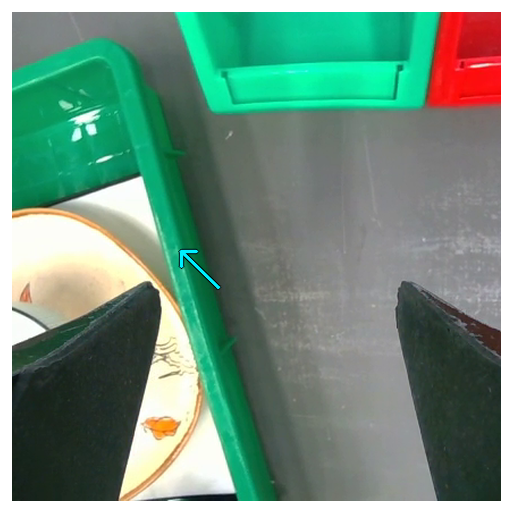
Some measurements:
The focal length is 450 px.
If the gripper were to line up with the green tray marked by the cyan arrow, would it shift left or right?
That's left.
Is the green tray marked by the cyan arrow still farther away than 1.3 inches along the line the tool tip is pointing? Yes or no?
yes
